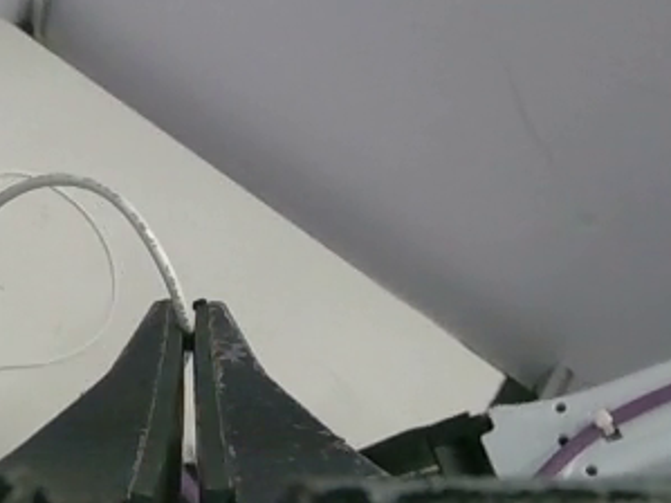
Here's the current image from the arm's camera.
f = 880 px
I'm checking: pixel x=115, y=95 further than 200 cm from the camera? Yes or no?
no
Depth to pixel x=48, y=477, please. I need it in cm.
around 7.4 cm
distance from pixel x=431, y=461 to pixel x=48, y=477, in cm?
around 41.0 cm
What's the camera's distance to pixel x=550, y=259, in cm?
around 89.7 cm
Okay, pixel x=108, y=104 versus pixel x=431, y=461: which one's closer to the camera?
pixel x=431, y=461
